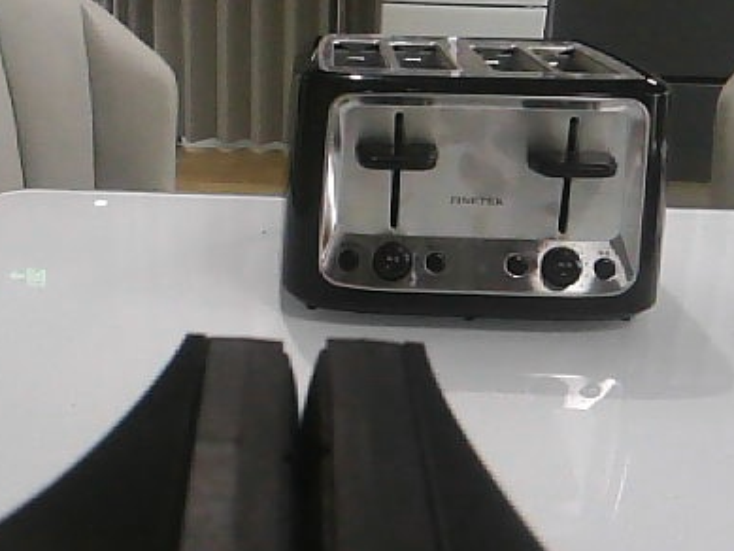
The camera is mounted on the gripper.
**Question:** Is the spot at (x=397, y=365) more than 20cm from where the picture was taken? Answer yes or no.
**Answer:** No.

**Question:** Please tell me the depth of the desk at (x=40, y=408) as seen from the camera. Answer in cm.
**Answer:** ~52.6cm.

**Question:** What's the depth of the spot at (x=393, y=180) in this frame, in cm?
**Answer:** ~62.2cm.

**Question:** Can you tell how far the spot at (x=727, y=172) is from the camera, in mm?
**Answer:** ~1695mm.

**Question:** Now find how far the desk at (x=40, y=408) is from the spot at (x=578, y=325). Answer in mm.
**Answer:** ~369mm.

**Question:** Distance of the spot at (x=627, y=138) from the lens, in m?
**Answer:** ~0.621m.

